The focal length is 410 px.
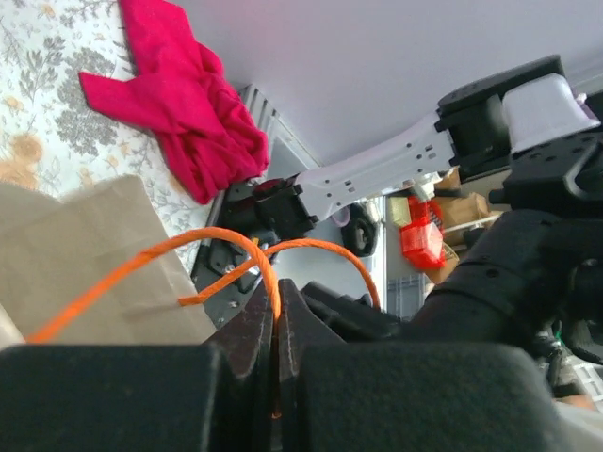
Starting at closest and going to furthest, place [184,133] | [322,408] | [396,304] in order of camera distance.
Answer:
1. [322,408]
2. [184,133]
3. [396,304]

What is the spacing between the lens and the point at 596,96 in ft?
2.721

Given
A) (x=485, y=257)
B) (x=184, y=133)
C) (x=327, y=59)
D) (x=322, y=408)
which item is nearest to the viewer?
(x=322, y=408)

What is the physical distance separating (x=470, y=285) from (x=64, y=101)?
48.1 centimetres

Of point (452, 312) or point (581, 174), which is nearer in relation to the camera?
point (452, 312)

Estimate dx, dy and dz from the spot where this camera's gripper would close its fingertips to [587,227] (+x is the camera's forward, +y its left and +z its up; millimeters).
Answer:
(47, -143, 20)

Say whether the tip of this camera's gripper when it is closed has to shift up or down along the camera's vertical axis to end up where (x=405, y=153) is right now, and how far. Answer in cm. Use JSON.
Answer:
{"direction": "up", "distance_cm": 10.8}

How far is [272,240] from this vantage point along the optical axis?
2.015ft

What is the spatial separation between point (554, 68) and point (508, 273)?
0.999 feet

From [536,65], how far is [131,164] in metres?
0.476

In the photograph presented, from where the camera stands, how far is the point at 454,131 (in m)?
0.471

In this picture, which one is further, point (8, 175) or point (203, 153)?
point (203, 153)

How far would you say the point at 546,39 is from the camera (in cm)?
69.1

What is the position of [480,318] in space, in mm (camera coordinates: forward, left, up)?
(183, -79, -41)

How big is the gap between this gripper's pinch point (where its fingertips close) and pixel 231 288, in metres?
0.469

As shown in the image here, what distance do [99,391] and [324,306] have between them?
0.471 ft

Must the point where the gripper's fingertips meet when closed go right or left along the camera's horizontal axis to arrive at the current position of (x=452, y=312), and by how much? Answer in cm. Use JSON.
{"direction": "right", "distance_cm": 7.7}

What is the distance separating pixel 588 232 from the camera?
19.1 centimetres

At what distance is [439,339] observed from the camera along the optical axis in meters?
0.177

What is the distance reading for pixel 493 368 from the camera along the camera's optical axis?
0.110 feet

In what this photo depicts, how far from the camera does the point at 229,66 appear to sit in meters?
0.782

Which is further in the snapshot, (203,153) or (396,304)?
(396,304)

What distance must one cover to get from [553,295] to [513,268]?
0.068 feet

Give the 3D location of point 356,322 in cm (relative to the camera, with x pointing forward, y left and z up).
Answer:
(16.2, -2.2, -3.8)

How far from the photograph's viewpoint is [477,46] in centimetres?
70.8

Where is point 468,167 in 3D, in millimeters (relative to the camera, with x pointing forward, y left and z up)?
(483, -195, 69)

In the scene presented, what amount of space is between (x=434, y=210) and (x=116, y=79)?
3.985 meters
